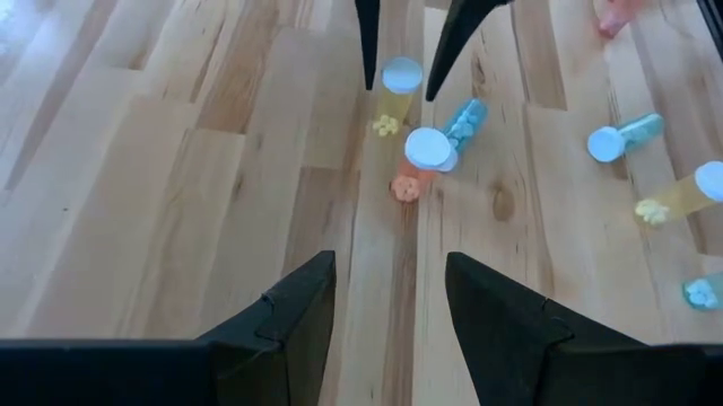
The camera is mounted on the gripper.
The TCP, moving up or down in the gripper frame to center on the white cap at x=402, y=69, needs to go 58 millimeters up.
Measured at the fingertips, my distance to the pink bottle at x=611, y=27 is 402 millimeters.
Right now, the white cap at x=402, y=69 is 166 millimeters from the gripper tips.
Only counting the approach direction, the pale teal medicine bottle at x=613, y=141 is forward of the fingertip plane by 190 millimeters.
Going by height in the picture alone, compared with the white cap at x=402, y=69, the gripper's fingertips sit lower.
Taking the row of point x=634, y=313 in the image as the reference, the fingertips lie above it.
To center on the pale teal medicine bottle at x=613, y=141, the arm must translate right.
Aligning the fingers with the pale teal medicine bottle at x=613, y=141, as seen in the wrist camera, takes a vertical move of 6 millimeters up.
